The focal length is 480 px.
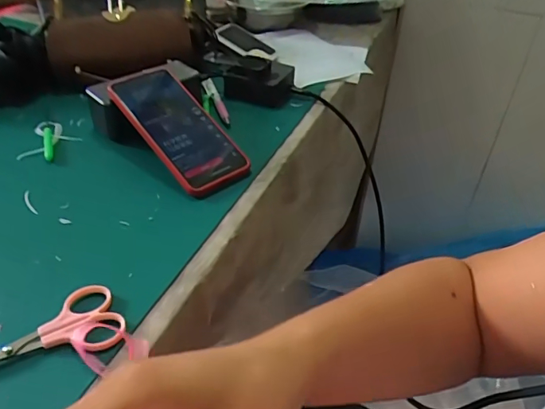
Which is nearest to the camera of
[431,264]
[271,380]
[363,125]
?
[271,380]

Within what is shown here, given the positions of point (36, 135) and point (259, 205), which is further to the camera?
point (36, 135)

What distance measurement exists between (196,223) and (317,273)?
0.47 meters

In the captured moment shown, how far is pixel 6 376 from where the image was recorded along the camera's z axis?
32.2 cm

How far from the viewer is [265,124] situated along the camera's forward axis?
0.59 m

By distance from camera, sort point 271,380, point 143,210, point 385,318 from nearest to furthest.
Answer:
point 271,380
point 385,318
point 143,210

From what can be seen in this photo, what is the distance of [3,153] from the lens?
0.54 meters

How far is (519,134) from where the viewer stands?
3.878ft

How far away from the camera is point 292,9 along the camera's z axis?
81.2 cm

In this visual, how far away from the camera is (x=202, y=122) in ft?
1.73

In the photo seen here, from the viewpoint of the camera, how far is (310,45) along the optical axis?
2.591ft

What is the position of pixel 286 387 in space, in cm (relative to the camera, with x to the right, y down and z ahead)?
(0.6, 8.3, 22.0)

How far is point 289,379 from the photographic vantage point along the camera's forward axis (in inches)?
8.78

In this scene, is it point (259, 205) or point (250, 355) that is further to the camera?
point (259, 205)

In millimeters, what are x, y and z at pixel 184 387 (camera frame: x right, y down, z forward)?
(-35, 73, 194)

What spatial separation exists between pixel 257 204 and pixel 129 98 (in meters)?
0.18

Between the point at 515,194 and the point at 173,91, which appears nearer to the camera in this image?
the point at 173,91

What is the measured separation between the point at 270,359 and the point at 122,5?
1.837 ft

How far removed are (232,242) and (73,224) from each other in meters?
0.15

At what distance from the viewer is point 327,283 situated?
0.87 m

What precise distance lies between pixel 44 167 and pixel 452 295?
1.371ft

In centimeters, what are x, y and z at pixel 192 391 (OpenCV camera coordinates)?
(-3.2, 7.5, 19.5)

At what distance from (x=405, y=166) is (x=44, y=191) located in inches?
41.16
